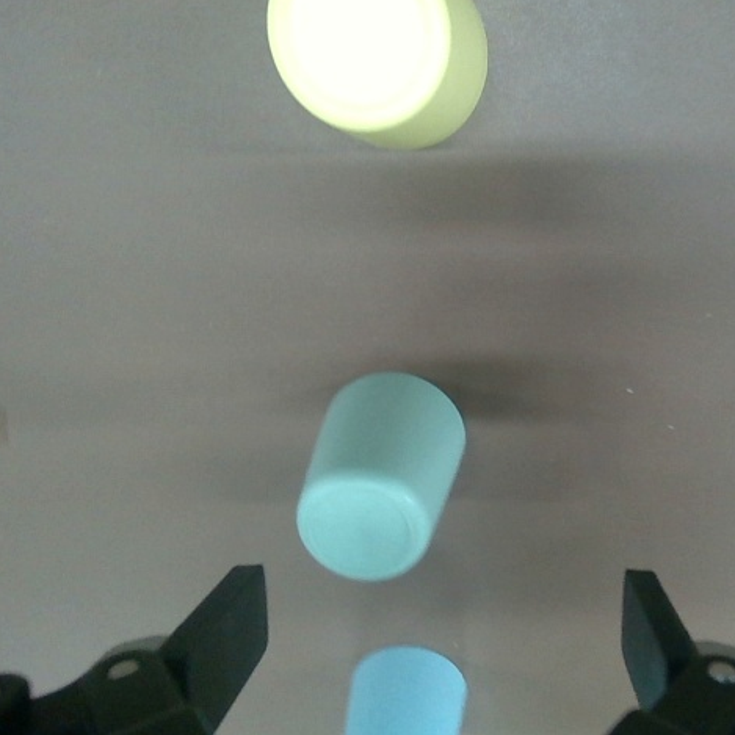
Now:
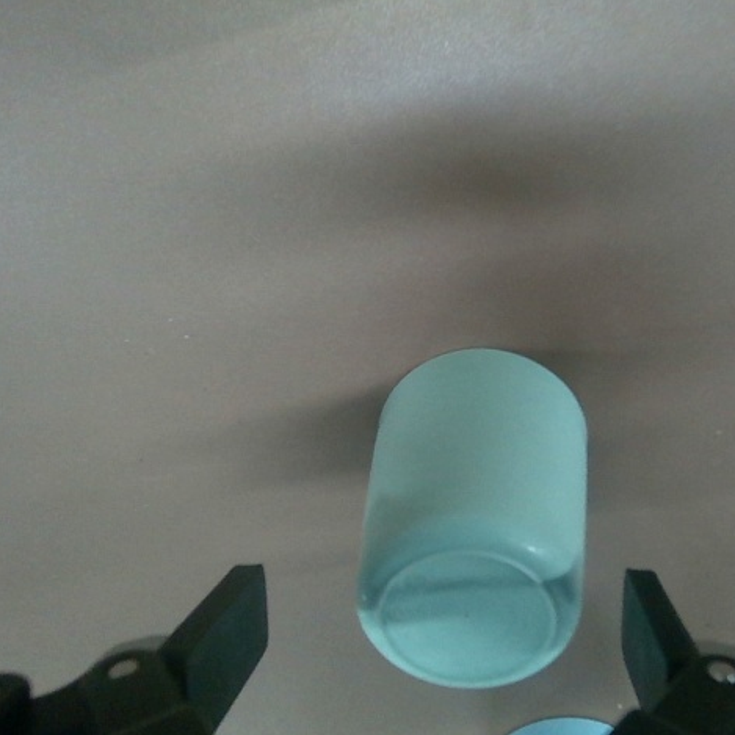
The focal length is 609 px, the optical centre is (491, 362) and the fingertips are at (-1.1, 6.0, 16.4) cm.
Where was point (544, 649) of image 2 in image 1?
[404, 559]
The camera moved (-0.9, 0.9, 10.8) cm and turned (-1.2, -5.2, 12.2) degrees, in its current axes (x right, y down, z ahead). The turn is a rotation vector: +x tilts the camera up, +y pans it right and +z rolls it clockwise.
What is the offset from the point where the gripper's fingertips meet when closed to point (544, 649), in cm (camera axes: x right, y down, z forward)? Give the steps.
In image 1: (404, 559)
Lens distortion: small
With the camera's turn undone = (404, 559) rotated by (1.2, 5.2, -12.2) degrees = (501, 552)
Shift in y = 552 - 649 = -97 px
Pixels from centre = 552 - 362 = 190 px
Depth = (focal length × move down - pixels from centre × move ahead) / shift = (609 × 0.9 - 190 × 10.8) / (-97) = (548.1 - 2052) / (-97) = -1503.9 / (-97) = 15.5 cm
Right of the camera = (x - centre x) × depth / focal length = (544 - 491) × 15.5 / 609 = 1.3 cm
Down from the camera = (y - centre y) × depth / focal length = (649 - 362) × 15.5 / 609 = 7.3 cm
From the fingertips = (right, down, depth) - fingertips = (1.3, 7.3, 15.5) - (-1.1, 6.0, 16.4) = (2.4, 1.3, -0.9) cm
Between the fingers? maybe
